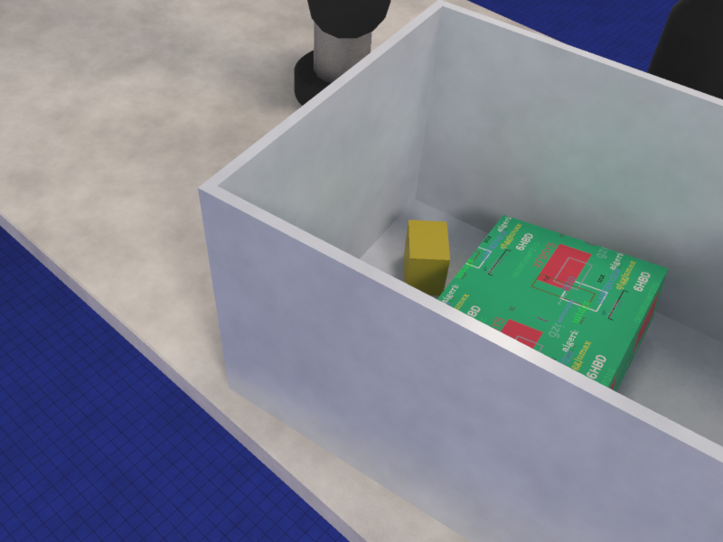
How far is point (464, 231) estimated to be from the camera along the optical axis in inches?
29.01

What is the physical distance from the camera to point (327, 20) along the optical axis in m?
0.769

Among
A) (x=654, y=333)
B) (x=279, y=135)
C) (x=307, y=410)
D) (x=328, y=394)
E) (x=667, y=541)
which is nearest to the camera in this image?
(x=667, y=541)

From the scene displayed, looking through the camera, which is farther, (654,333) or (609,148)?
(654,333)

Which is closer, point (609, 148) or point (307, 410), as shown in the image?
point (307, 410)

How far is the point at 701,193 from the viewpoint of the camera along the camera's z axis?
0.578 metres

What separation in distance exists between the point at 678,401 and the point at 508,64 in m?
0.318

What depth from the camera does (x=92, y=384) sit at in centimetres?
134.2

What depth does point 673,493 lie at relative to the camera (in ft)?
1.195

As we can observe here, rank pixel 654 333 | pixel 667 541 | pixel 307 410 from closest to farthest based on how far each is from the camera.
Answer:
pixel 667 541
pixel 307 410
pixel 654 333

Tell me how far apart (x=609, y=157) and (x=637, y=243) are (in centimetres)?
8.8

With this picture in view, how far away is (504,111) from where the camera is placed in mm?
636

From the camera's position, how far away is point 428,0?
1.066 meters

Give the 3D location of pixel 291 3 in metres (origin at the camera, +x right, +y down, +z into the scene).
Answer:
(-0.101, -0.385, 1.040)

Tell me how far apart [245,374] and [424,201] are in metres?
0.294

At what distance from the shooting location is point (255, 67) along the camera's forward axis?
0.924 metres

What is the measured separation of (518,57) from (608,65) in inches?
2.94

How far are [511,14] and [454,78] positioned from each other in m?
1.883

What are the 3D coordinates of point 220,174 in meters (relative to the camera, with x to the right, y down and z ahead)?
(-0.087, -0.060, 0.448)

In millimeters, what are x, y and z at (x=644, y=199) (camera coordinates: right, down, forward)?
(239, -61, 611)

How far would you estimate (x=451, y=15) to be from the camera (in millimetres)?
607

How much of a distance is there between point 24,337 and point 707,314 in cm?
122.8
